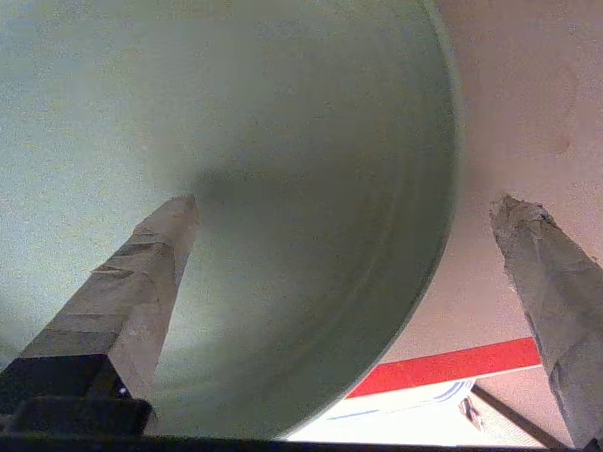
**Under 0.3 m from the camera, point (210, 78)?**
yes

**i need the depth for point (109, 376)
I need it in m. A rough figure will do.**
Roughly 0.07 m from the viewpoint.

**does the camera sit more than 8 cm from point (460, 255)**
yes

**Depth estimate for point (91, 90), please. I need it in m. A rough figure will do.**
Roughly 0.14 m from the viewpoint.

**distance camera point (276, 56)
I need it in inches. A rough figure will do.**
Somewhere near 6 in.

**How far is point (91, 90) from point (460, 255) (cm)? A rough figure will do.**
About 14 cm apart.

